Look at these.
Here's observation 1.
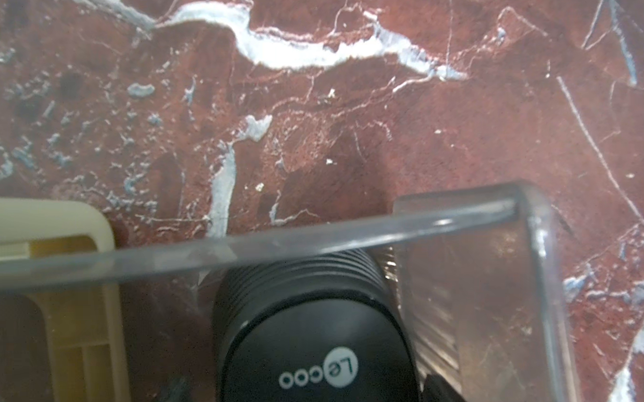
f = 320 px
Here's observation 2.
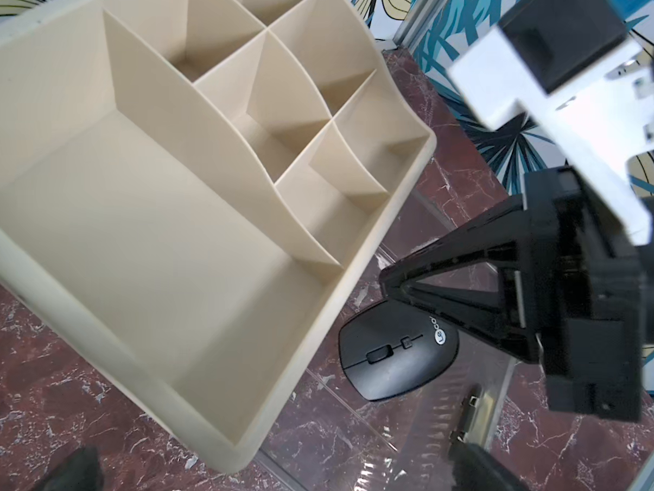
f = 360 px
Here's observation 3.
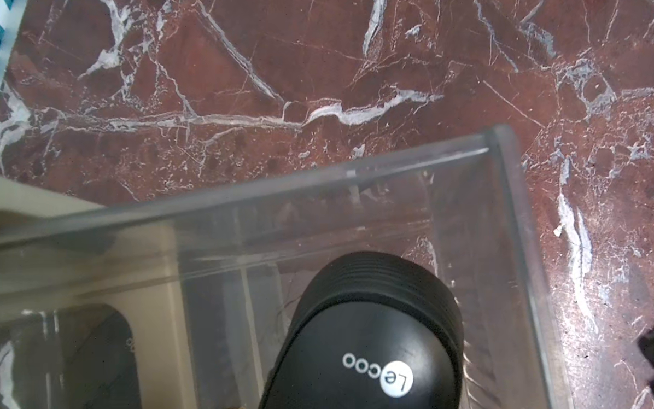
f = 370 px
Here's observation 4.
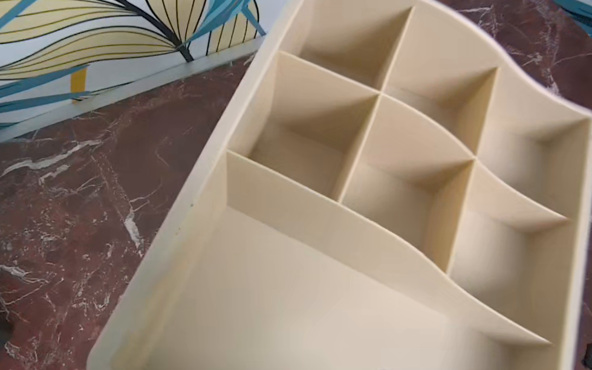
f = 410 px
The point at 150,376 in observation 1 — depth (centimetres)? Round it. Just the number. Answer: 12
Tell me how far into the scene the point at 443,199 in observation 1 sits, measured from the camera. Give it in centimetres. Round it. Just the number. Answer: 12
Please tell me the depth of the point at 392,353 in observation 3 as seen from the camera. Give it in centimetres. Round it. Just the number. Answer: 10
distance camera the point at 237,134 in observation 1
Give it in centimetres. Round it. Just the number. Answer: 12
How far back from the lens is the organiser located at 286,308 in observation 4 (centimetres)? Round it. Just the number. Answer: 18
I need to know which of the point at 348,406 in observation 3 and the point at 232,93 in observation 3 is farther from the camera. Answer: point at 232,93 in observation 3
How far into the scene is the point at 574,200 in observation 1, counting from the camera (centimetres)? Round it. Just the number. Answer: 13
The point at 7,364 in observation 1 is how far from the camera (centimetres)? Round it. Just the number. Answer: 12
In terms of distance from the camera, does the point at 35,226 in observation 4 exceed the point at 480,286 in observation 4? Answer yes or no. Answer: yes
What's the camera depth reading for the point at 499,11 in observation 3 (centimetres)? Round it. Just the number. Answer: 32
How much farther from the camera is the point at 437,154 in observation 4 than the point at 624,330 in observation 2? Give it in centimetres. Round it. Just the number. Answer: 7
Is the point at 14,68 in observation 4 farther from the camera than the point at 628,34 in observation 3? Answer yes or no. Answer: yes
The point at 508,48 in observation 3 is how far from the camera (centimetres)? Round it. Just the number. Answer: 31
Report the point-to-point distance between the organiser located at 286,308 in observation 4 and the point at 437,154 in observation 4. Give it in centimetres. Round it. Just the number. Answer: 9
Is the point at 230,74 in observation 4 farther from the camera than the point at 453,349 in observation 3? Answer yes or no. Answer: yes
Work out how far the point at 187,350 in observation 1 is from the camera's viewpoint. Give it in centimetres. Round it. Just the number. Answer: 12
